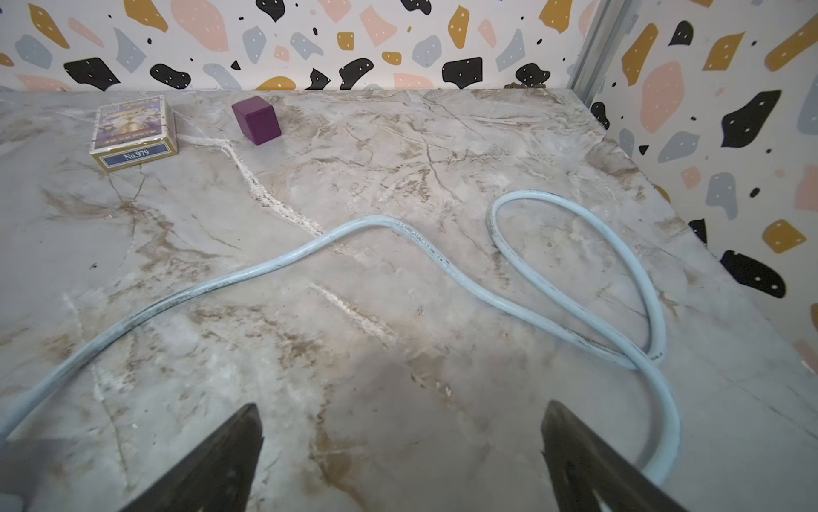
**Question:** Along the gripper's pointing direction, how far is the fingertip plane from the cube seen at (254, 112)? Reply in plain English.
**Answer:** In the pointing direction, the distance still to close between the jaws and the cube seen at (254, 112) is 235 millimetres.

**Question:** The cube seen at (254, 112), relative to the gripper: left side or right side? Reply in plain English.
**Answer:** With respect to the fingers, the cube seen at (254, 112) is located on the left.

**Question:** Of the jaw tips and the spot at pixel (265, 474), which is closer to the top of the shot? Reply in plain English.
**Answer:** The jaw tips are nearer the top of the shot than the spot at pixel (265, 474).

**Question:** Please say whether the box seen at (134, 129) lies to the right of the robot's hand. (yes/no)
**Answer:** No

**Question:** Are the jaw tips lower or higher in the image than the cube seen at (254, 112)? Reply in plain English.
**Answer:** The jaw tips are lower in the image.

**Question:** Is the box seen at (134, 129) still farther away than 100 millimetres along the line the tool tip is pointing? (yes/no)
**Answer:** Yes

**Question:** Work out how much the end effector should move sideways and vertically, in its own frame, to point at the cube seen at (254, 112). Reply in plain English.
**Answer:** The in-plane displacement from the gripper axis to the cube seen at (254, 112) amounts to 143 millimetres left and 78 millimetres up.

